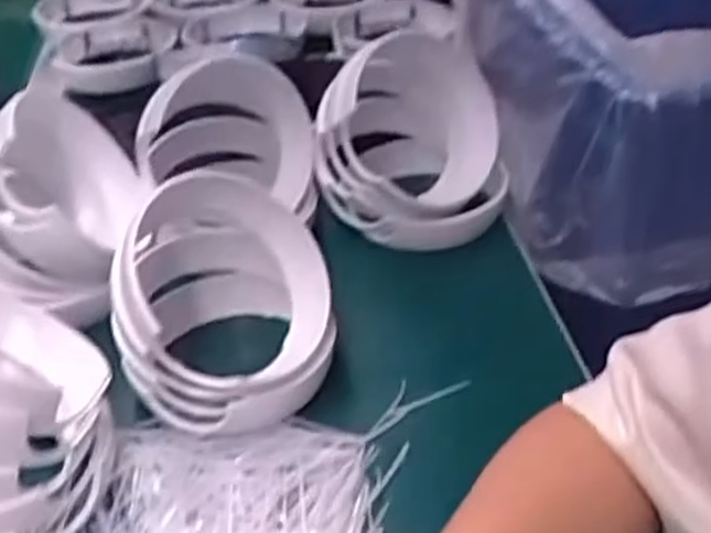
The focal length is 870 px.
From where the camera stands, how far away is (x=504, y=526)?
0.32 meters

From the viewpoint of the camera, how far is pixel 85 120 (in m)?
0.57

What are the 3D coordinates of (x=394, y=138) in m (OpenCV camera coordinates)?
(0.030, -0.099, 0.672)

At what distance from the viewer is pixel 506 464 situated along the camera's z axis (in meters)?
0.35

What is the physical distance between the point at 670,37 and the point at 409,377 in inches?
17.16

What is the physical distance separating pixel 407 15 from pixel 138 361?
53.2 centimetres

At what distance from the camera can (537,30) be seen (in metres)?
0.61

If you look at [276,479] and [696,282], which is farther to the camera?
[696,282]

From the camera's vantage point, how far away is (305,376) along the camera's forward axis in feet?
1.50

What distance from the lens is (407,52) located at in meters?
0.62

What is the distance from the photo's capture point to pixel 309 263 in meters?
0.51

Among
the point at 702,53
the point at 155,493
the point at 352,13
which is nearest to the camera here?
the point at 155,493

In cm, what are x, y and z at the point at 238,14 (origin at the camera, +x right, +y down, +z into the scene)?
(-11.9, -25.6, 88.6)

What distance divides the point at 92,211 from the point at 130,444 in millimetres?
225

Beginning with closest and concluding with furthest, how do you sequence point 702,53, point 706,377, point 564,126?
point 706,377 → point 564,126 → point 702,53

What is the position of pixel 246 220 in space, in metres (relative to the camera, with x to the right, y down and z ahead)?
(-0.063, -0.026, 0.502)

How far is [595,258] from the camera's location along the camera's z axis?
0.55 meters

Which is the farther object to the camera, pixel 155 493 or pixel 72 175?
pixel 72 175

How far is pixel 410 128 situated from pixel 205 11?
333 millimetres

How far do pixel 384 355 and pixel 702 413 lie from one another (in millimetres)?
254

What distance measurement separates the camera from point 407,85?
64.6cm

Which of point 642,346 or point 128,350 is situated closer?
point 642,346

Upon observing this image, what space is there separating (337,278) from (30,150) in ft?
0.70
